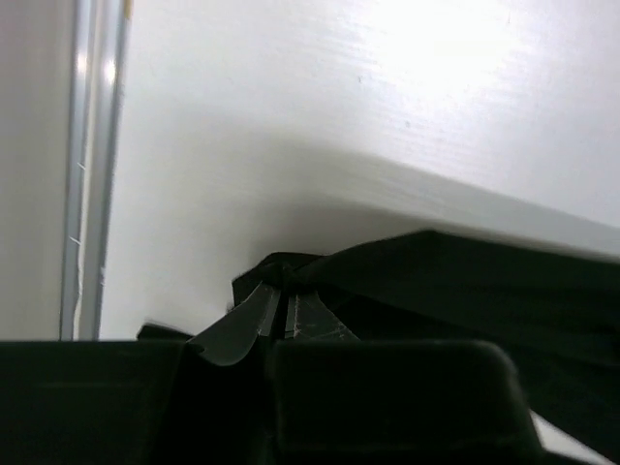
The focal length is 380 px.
<question>Depth to the metal rail seen at (88, 174), please. In mm, please. Number only.</question>
<answer>276</answer>
<question>From the camera, how far is pixel (477, 172)? In mm, please. Number only.</question>
<answer>242</answer>
<question>distance camera pixel (270, 58)
In mm, please. Number only.</question>
<answer>233</answer>
